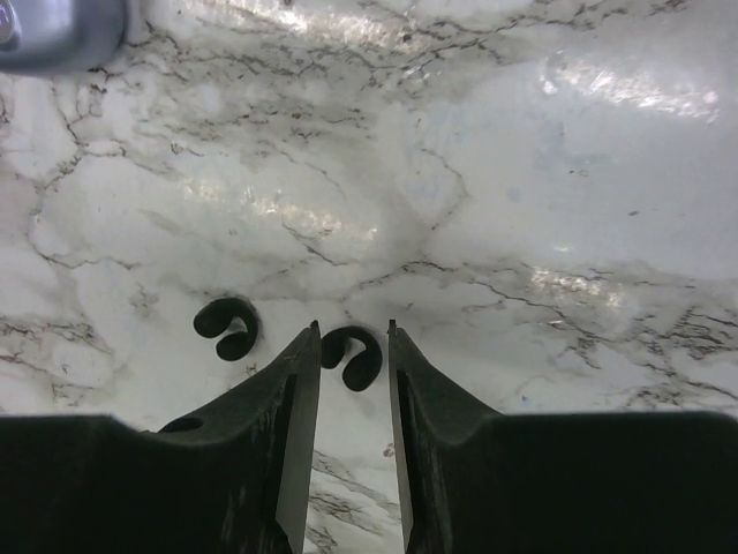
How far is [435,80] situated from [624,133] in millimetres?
61

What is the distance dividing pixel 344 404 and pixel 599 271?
0.116 m

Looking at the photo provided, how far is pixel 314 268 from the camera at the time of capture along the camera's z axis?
17.9 cm

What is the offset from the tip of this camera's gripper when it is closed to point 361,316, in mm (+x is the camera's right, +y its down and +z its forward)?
(2, -5, 33)

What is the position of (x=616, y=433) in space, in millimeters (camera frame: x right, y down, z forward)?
(18, 11, 33)

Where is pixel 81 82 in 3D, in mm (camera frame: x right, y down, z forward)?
(-112, -76, 172)

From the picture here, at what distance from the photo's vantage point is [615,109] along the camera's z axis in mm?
137

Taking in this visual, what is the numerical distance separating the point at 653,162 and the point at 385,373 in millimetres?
122

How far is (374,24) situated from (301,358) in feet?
0.350

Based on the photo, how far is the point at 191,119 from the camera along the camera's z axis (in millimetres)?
168

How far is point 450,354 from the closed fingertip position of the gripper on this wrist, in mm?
49

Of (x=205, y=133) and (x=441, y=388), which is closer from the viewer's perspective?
(x=441, y=388)

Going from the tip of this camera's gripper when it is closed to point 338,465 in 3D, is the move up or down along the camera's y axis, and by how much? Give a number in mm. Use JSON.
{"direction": "down", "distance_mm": 68}

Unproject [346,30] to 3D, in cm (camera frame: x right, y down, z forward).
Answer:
(-0.8, -8.1, 14.6)

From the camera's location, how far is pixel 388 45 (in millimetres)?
145

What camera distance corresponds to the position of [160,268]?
195 mm

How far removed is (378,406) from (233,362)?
0.225ft

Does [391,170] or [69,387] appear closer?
[391,170]

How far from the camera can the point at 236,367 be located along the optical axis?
0.205 meters

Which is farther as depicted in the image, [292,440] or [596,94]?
[596,94]

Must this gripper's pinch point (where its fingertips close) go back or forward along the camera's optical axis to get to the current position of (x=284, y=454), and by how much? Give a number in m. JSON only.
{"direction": "back", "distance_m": 0.061}

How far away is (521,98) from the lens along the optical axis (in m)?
0.141

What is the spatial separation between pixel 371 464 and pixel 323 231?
11.1 centimetres

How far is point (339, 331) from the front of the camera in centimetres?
18.5

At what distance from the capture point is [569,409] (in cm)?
17.6

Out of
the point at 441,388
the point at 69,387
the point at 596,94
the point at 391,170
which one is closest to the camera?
the point at 441,388

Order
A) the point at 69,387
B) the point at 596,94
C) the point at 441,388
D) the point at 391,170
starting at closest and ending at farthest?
the point at 441,388 → the point at 596,94 → the point at 391,170 → the point at 69,387
